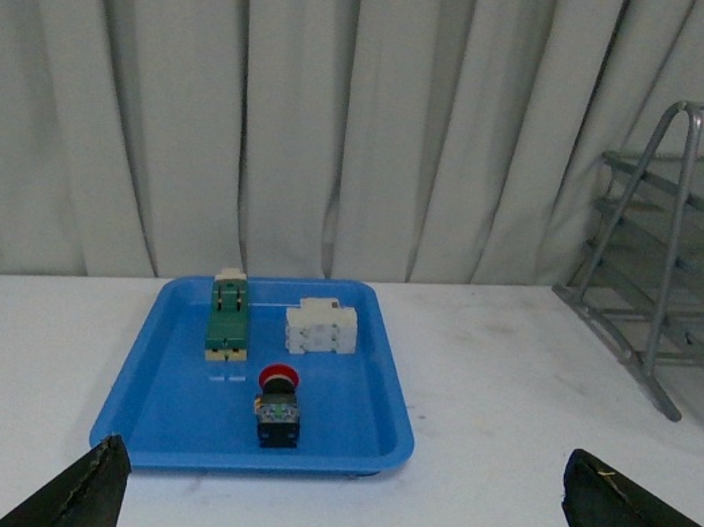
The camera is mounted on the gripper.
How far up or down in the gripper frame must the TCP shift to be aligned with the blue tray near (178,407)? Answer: down by 252 mm
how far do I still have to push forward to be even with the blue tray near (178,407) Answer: approximately 332 mm
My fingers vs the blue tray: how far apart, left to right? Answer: left by 113 mm
